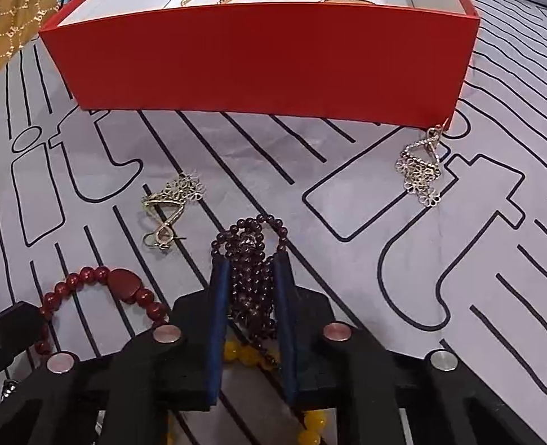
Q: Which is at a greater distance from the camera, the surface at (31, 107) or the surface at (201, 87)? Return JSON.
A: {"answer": "surface at (31, 107)"}
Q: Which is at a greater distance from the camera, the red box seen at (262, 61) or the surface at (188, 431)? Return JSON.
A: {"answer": "red box seen at (262, 61)"}
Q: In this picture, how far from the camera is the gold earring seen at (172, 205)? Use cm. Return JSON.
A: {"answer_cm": 15.5}
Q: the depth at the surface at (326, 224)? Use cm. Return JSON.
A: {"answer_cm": 14.3}
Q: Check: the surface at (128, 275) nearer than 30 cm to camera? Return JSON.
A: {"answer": true}
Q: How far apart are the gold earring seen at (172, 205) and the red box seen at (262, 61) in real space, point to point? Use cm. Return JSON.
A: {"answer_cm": 7.8}
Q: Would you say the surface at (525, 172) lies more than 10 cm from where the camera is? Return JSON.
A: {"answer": true}
